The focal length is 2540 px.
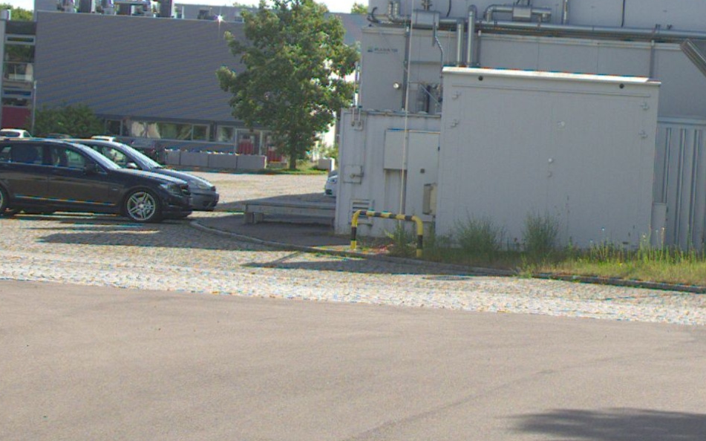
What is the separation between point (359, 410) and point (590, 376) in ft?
9.15

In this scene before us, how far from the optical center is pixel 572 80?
3624cm

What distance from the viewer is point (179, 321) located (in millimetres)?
19334

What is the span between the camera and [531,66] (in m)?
42.8

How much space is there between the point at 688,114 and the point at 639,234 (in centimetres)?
358

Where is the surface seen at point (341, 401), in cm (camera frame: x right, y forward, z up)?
(-6, 1382, -97)

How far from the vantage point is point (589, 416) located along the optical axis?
1374 cm

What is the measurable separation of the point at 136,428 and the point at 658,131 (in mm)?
24569

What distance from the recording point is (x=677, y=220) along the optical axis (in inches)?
1426

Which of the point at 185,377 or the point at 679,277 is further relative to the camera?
the point at 679,277

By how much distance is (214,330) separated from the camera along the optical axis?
18.8 metres

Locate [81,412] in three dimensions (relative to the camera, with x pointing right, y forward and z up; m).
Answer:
(-1.36, 12.81, -0.95)

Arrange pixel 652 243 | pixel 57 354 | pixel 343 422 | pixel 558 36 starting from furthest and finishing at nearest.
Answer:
pixel 558 36 → pixel 652 243 → pixel 57 354 → pixel 343 422

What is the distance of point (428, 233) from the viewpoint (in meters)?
36.3

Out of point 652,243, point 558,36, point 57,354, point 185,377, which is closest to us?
point 185,377

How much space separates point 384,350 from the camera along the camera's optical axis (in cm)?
1717

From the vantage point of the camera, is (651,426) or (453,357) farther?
(453,357)

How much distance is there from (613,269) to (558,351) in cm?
1491

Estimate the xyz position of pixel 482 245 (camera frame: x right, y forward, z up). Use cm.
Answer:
(180, 3534, -34)

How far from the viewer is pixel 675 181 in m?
39.0

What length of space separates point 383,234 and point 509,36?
484cm

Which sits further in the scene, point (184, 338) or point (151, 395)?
point (184, 338)

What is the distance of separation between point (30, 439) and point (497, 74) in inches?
990
